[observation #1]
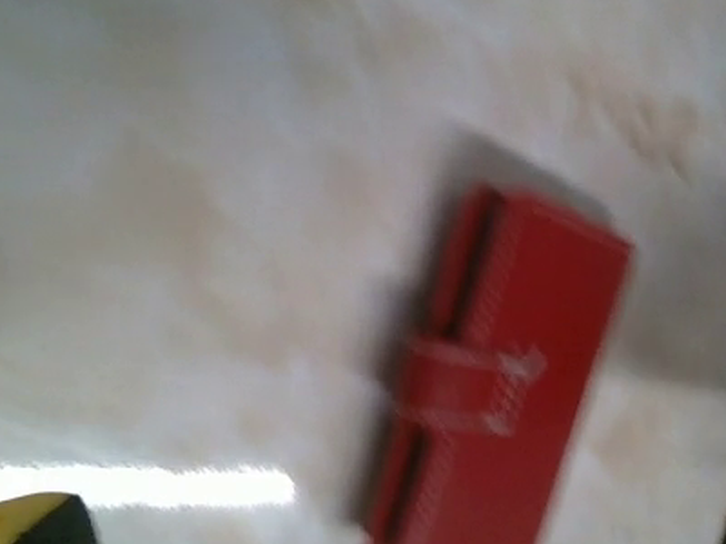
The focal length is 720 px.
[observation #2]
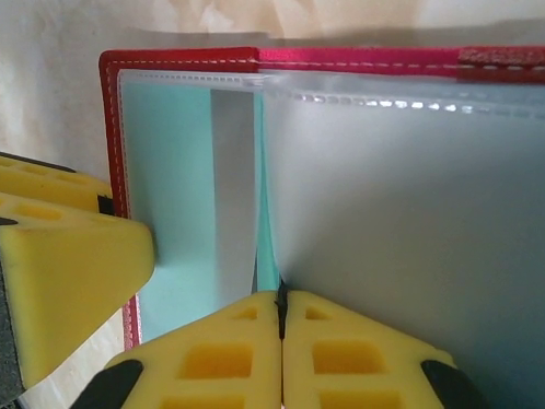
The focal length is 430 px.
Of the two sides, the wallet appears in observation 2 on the right.
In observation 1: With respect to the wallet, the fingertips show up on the left side of the frame.
